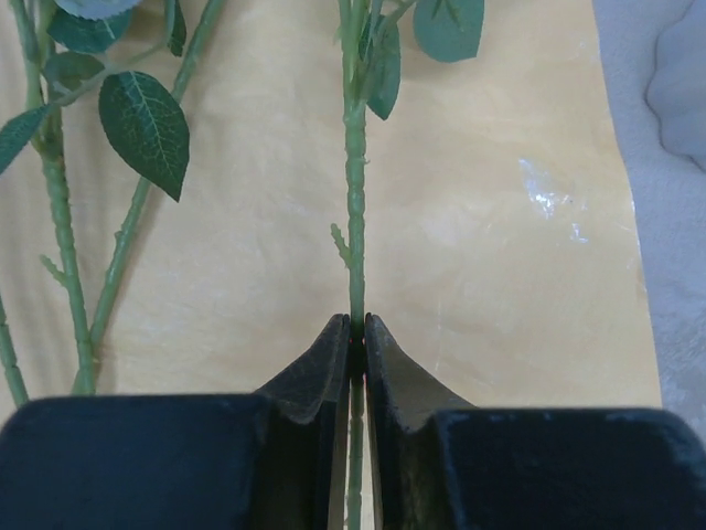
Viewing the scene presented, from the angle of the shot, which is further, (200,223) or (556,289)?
(556,289)

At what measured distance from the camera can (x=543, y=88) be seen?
0.194 m

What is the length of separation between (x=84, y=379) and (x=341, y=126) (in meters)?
0.161

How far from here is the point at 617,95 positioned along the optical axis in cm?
19.7

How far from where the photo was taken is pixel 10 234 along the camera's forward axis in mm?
185

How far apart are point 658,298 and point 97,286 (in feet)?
0.873

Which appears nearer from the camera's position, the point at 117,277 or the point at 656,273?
the point at 117,277

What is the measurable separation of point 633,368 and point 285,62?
22.3 cm

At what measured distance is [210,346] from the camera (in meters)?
0.198

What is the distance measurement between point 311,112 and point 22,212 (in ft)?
0.430

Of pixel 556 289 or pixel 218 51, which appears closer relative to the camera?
pixel 218 51

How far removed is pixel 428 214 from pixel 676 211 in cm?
12.3

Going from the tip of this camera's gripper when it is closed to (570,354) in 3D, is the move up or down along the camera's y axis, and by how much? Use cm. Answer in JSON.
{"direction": "down", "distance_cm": 2.4}

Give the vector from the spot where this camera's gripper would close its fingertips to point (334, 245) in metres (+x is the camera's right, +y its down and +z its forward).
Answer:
(-0.011, -0.030, 0.046)

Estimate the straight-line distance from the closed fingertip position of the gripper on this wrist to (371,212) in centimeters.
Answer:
6.5

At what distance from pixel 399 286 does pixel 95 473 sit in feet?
0.578

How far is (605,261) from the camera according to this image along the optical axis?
209 millimetres

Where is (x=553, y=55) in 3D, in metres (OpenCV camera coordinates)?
(0.085, -0.096, 0.192)

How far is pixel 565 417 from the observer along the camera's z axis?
0.033 meters

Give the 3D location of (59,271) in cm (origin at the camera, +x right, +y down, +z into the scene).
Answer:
(-13.2, 0.0, 18.7)

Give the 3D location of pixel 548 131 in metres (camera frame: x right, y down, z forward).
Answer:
(0.085, -0.064, 0.197)

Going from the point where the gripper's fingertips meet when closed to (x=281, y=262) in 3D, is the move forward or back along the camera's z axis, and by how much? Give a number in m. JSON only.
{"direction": "forward", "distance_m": 0.046}

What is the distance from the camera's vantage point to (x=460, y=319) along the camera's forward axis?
0.208 m

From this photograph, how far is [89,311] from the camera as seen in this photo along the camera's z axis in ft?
0.629

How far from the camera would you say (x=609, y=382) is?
0.721 feet
